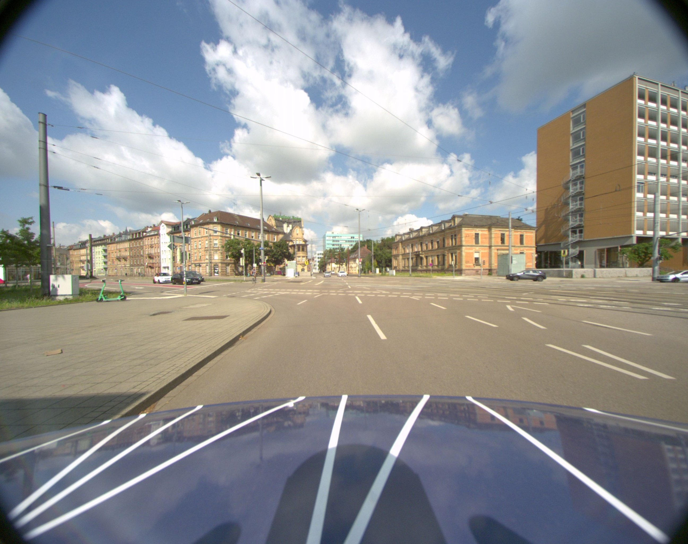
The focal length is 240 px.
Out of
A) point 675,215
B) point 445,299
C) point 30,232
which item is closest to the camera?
point 445,299

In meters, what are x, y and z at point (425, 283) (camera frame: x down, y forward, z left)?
(0.98, 26.15, -8.64)

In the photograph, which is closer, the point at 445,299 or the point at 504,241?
the point at 445,299

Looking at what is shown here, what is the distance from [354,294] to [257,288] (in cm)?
1219

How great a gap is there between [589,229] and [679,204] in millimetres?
16465

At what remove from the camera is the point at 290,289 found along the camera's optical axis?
21909 millimetres

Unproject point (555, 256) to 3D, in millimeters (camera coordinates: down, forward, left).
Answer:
(-5536, 73985, -64419)

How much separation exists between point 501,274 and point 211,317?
50745 mm

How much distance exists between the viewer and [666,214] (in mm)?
49412

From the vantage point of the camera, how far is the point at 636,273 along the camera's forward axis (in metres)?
38.0

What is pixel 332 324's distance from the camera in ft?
24.8

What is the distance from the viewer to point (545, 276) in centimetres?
3097

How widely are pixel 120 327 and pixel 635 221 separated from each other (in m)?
76.0

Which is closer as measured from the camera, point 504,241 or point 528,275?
point 528,275

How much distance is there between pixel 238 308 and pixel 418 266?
215 feet

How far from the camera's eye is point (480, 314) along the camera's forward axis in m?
8.65

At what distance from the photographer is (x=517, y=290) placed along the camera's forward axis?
18.0 m

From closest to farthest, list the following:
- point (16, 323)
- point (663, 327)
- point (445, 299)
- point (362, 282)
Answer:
point (663, 327)
point (16, 323)
point (445, 299)
point (362, 282)

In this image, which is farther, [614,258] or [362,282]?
[614,258]

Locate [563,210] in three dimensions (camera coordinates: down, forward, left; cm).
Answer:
(-1538, 5769, -5220)

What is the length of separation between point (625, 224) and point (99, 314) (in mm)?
75872

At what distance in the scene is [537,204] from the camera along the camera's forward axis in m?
63.6

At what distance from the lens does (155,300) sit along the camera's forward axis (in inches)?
592
